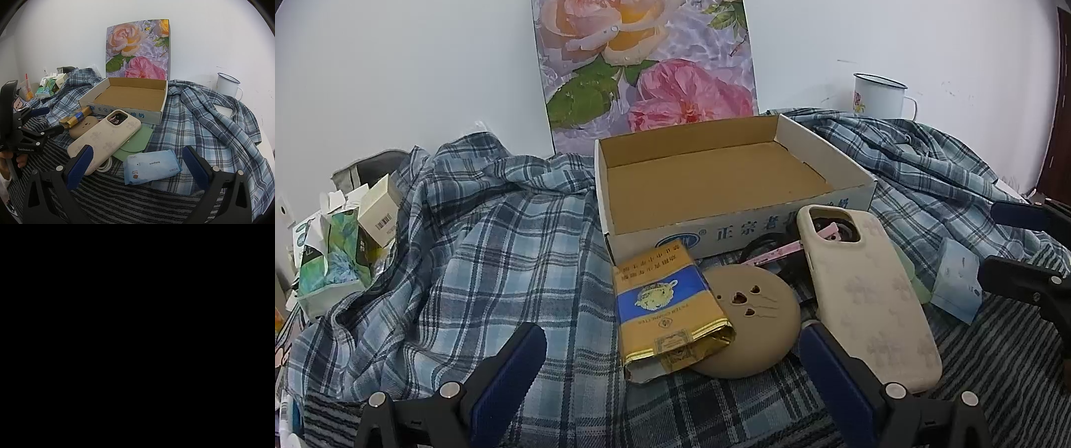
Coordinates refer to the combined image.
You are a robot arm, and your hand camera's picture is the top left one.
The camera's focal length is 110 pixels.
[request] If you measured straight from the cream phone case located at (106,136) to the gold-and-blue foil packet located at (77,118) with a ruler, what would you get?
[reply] 10.6 cm.
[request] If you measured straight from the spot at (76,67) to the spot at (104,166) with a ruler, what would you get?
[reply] 69.2 cm.
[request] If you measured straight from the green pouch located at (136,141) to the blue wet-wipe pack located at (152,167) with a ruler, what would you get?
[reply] 6.8 cm.
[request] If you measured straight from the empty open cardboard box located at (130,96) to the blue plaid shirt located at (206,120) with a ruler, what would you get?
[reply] 24.1 cm.
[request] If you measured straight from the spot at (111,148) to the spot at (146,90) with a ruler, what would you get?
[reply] 26.1 cm.
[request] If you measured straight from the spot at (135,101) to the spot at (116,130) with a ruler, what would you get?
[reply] 15.2 cm.
